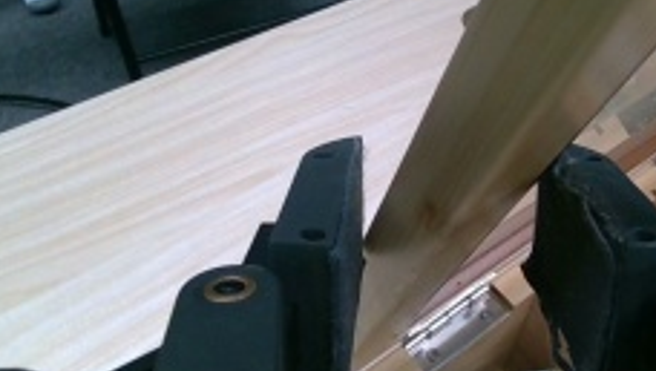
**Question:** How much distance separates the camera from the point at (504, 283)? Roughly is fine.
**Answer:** 21 centimetres

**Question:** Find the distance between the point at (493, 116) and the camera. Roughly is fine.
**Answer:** 8 centimetres

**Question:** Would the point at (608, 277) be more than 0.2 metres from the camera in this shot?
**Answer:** nope

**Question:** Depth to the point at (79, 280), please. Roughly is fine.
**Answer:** 31 centimetres

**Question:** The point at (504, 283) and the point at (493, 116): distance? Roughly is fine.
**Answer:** 15 centimetres

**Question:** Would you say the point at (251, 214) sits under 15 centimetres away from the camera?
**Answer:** nope

